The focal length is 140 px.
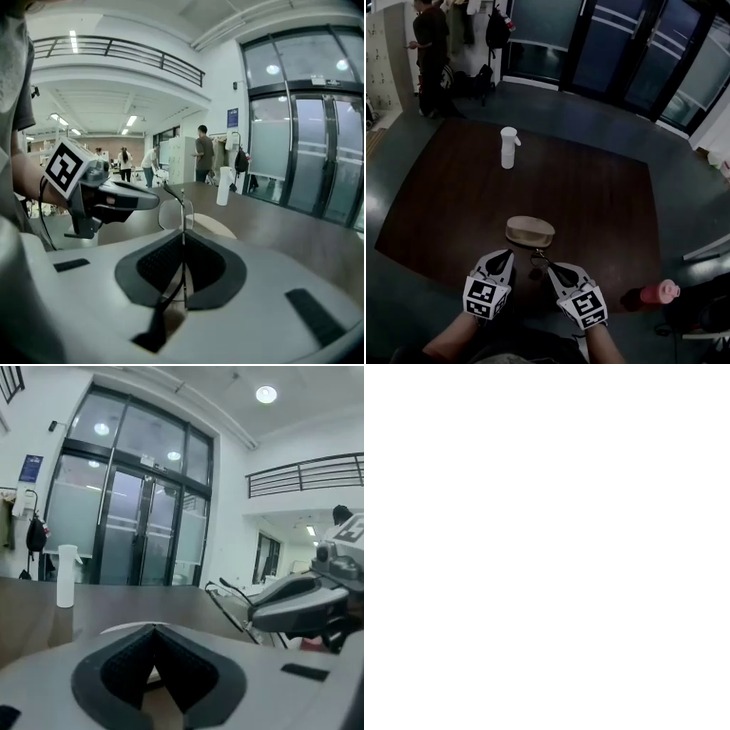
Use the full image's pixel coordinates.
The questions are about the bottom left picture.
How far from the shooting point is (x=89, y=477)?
6.701 ft

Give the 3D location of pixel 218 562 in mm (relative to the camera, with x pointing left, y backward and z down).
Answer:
(-870, -3487, 338)

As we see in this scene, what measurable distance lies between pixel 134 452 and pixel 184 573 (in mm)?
2867

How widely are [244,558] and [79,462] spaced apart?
4592 mm

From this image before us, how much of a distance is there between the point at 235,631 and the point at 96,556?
240.1cm

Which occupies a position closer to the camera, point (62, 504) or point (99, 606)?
point (99, 606)

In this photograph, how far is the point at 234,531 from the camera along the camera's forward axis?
12.405ft

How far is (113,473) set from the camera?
2.249 m

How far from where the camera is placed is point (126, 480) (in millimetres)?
2413

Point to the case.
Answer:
(119, 629)

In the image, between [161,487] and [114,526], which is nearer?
[114,526]

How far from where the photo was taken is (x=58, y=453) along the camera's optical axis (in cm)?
158.4

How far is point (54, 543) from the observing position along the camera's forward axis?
178.7 centimetres

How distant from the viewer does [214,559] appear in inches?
133.86

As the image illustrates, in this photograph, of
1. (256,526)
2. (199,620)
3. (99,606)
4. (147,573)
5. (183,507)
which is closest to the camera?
(99,606)

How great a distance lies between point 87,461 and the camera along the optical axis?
6.517ft

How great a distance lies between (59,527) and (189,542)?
105.00 inches

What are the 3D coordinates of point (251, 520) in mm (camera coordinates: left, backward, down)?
(-2106, -4271, -824)
